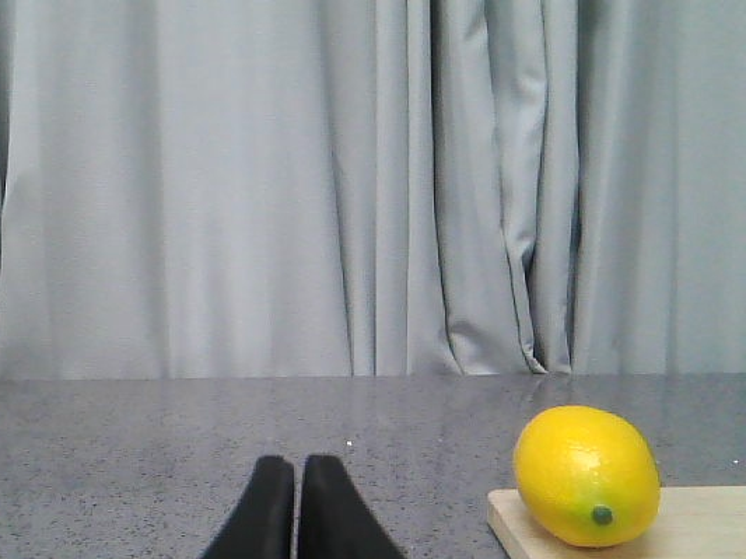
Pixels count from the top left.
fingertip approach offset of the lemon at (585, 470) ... 16.9 centimetres
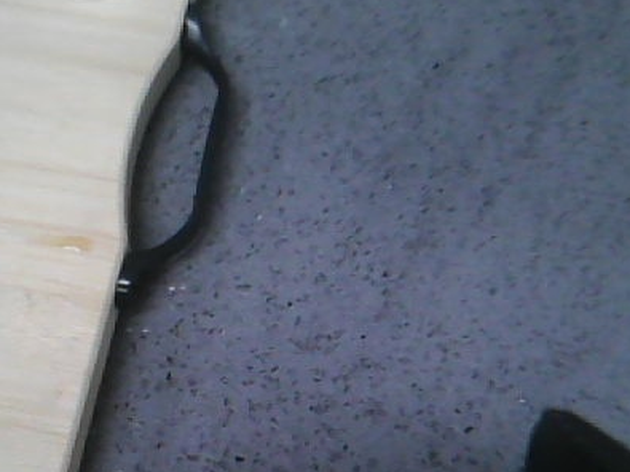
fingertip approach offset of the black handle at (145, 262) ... 12.3 centimetres
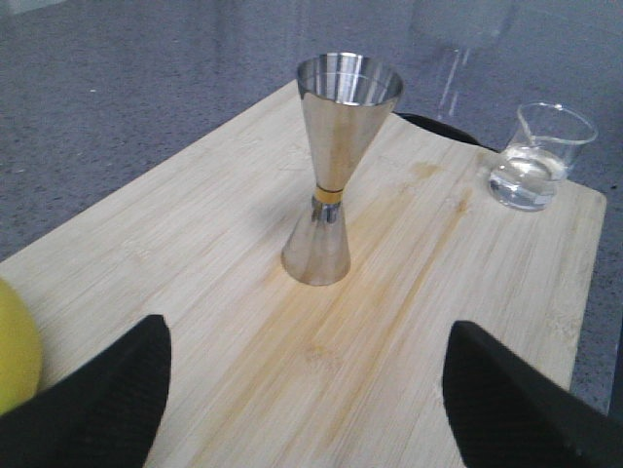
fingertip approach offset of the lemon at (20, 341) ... 4.9 centimetres
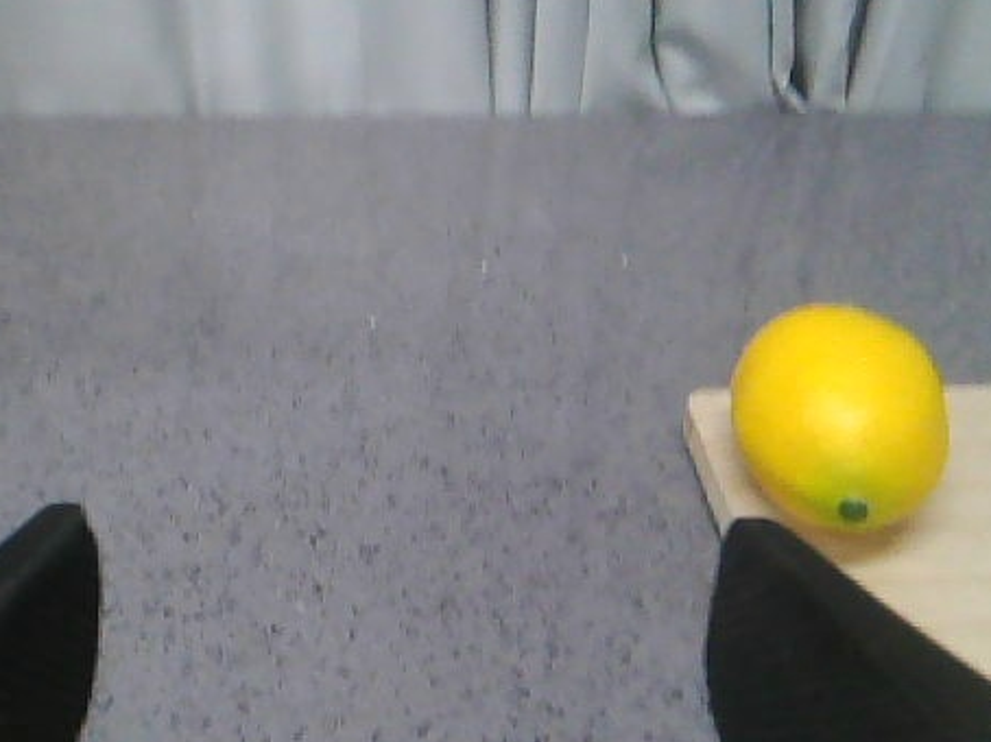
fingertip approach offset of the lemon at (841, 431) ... 18.7 centimetres
